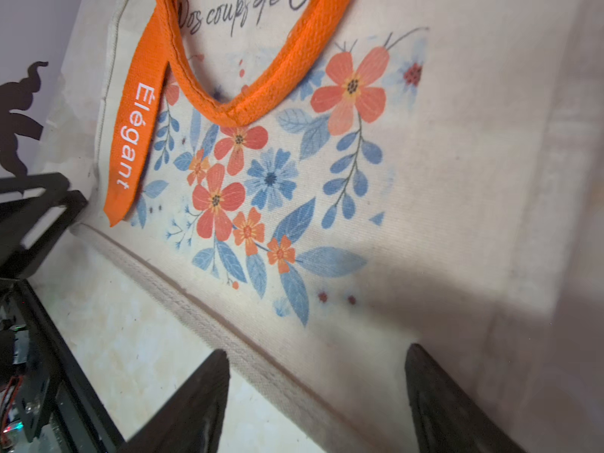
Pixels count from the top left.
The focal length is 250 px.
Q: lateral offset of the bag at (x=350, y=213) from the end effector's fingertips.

1.4 cm to the right

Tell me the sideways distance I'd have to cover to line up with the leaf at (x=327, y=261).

0.4 cm to the right

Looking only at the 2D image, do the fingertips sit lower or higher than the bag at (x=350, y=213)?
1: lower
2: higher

1

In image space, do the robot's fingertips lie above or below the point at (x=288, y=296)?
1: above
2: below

2

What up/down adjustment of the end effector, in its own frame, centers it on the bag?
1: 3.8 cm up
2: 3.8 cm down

1

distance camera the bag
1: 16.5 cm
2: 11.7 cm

2

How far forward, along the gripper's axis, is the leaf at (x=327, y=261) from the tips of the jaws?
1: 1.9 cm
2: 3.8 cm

2

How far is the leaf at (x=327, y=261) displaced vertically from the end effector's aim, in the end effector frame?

1.6 cm up

